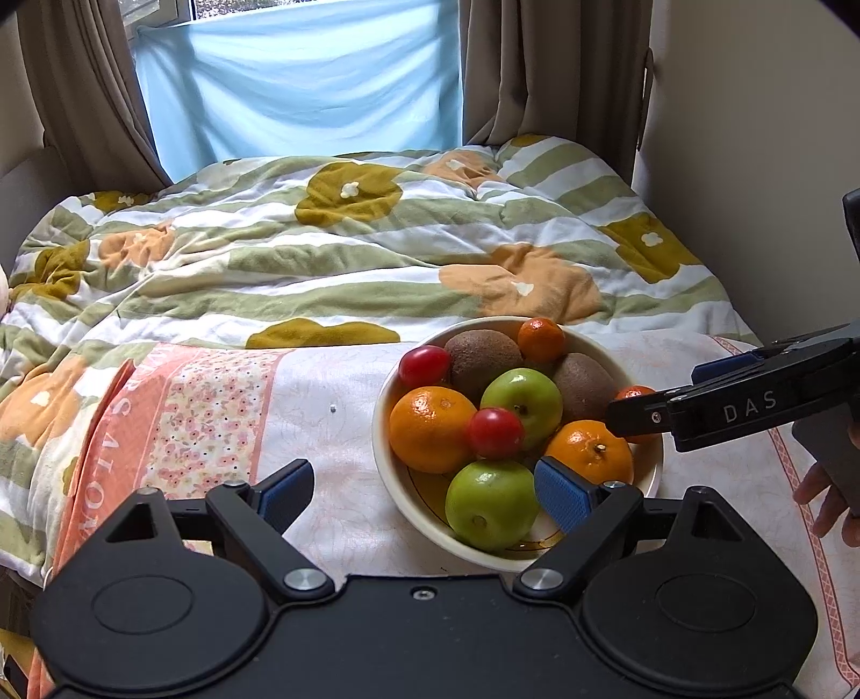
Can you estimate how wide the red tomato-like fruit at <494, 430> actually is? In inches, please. That'd be about 1.3 inches.
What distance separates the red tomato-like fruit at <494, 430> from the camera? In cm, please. Approximately 22.0 centimetres.
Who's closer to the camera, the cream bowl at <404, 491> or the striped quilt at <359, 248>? The cream bowl is the nearer one.
